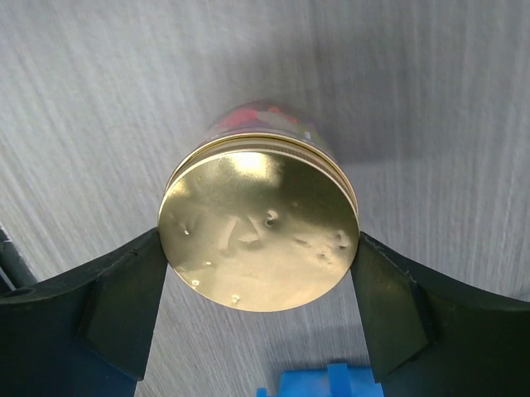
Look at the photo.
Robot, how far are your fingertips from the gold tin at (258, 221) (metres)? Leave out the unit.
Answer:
0.028
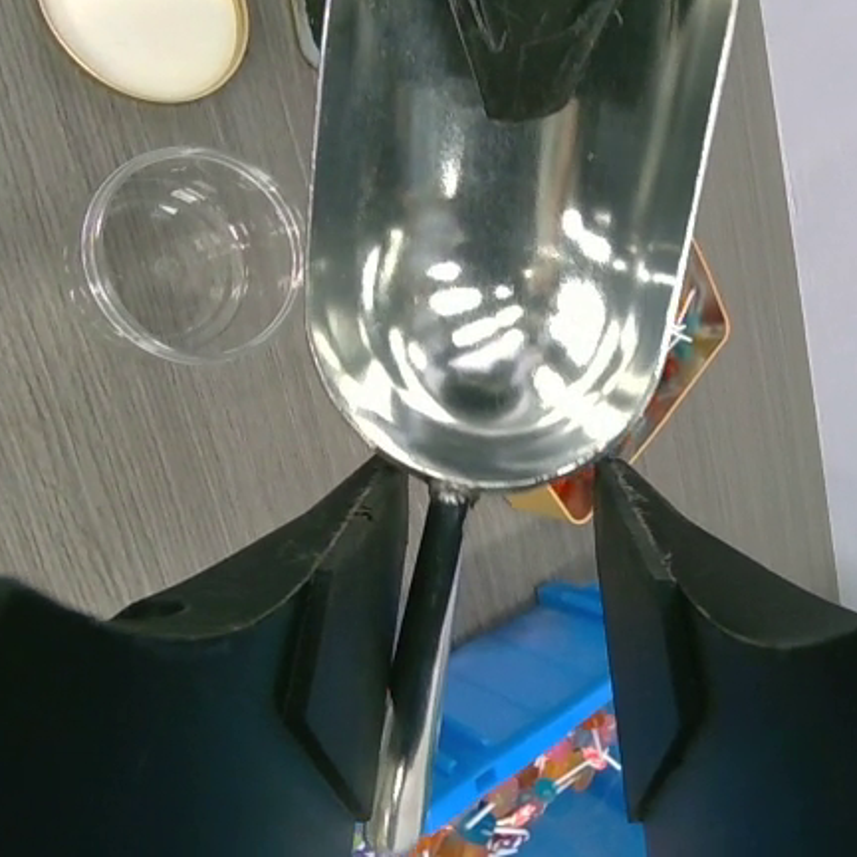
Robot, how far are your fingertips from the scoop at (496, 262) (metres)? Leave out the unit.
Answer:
0.042
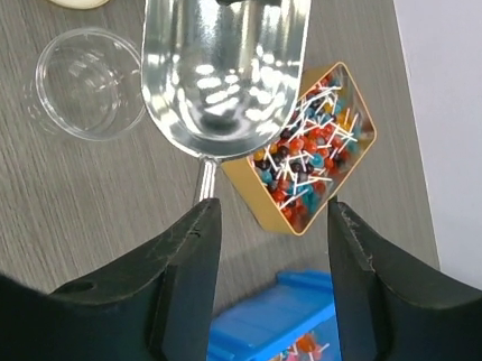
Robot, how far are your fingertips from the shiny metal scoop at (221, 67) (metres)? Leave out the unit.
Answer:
0.055
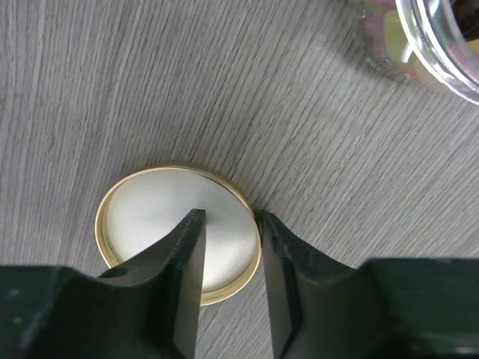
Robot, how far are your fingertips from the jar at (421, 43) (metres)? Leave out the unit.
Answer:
0.106
